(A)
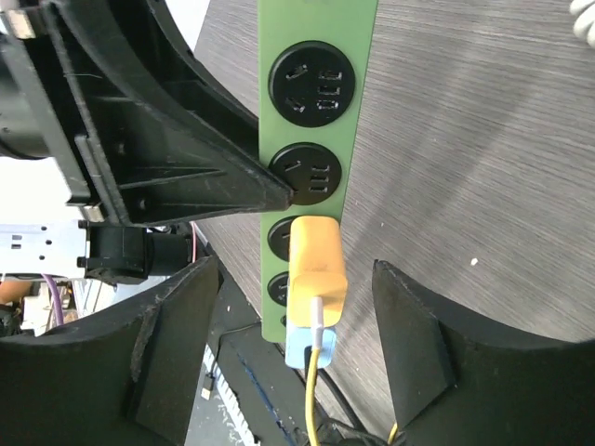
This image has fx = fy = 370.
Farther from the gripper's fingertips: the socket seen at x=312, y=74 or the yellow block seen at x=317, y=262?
the socket
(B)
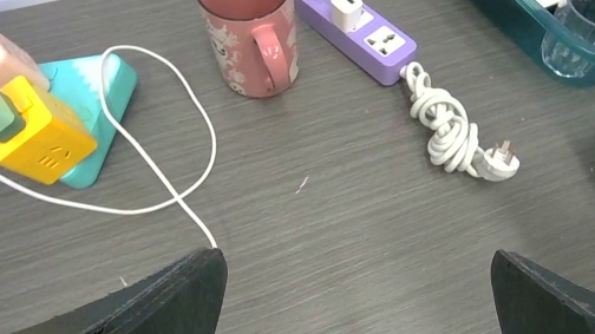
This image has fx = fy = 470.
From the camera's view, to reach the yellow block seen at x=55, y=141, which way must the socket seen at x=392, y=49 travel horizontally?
left
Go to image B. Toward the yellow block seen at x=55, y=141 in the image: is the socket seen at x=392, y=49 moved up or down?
down
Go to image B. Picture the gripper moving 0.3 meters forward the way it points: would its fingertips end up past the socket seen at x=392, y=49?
no
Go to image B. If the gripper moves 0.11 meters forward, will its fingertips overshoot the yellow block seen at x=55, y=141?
no
